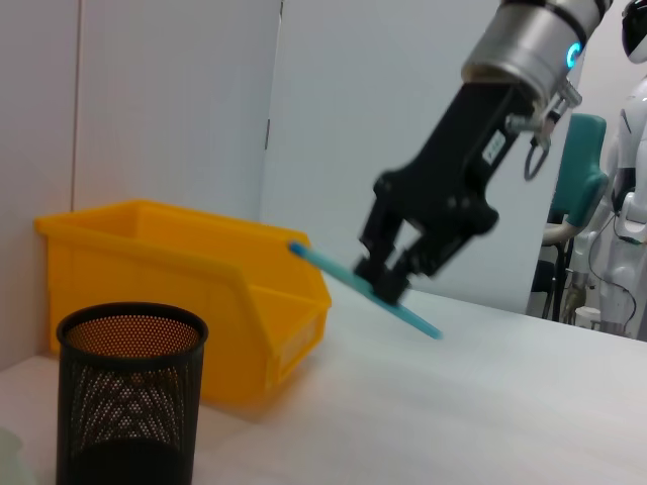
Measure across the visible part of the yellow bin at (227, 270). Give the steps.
Actual size: about 23.9 cm
Edge pixels: (48, 275), (323, 331)
Size in pixels = sqrt((323 - 48)^2 + (331 - 275)^2) = 281 px
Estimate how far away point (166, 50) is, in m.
0.620
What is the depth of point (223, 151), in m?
0.781
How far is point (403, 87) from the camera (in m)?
0.821
